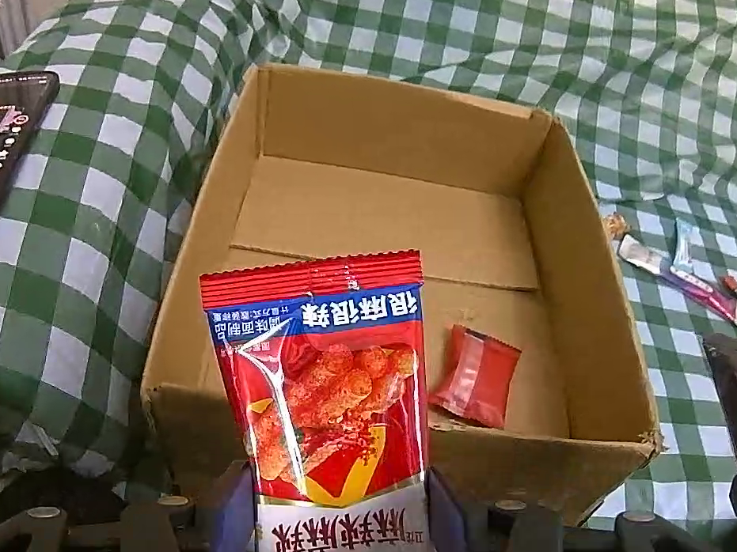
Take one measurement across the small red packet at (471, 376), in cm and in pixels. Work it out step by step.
Actual span ≈ 5.0 cm
Opposite edges: (444, 368), (510, 388)
Apparent span = √((510 − 444)² + (388 − 368)²) = 69 px
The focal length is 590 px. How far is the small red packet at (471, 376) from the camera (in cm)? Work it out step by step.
Depth = focal length × actual span / apparent span = 590 × 5.0 / 69 = 42.8 cm
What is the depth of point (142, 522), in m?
0.091
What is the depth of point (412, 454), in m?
0.152
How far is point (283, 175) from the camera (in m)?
0.538
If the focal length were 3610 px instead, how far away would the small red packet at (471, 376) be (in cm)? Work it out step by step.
Depth = focal length × actual span / apparent span = 3610 × 5.0 / 69 = 261.6 cm
